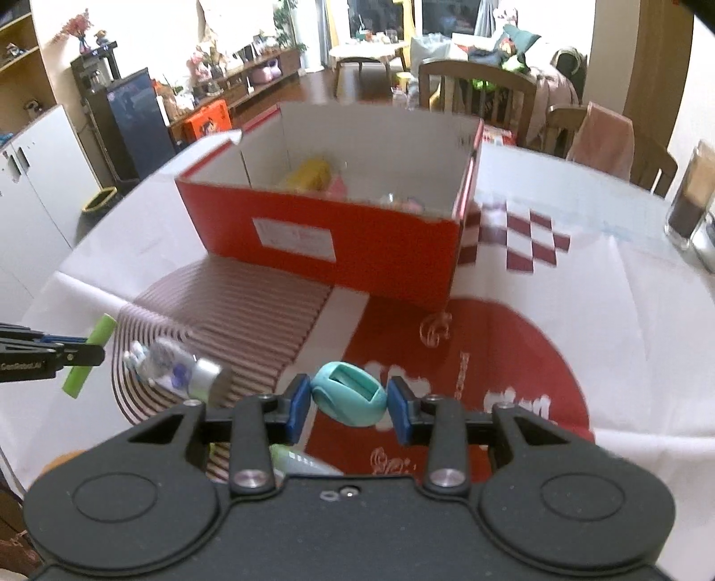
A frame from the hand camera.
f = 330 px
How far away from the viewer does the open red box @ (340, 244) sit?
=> Estimated at 10.6 inches.
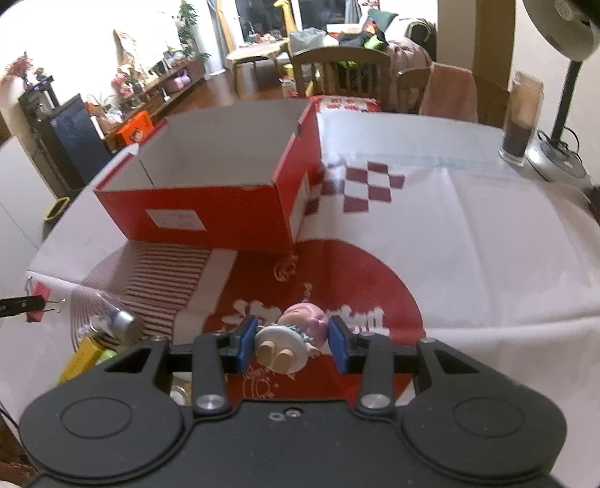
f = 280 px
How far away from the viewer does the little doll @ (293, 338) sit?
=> Estimated at 4.9 inches.
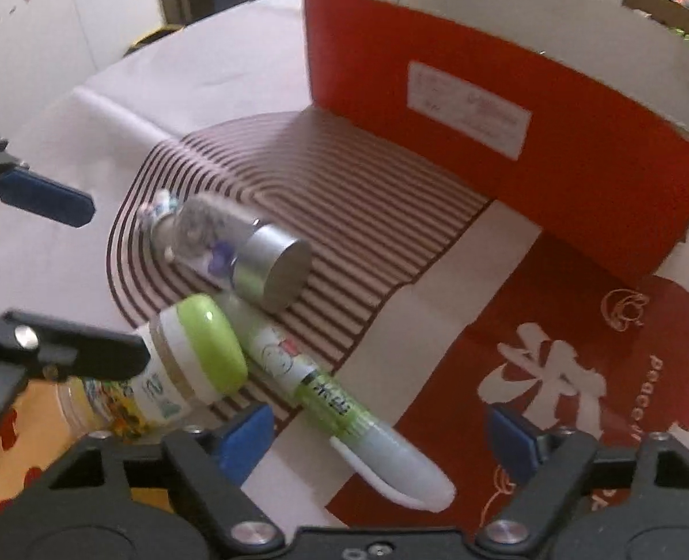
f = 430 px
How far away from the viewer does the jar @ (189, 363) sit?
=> Estimated at 6.2 inches.
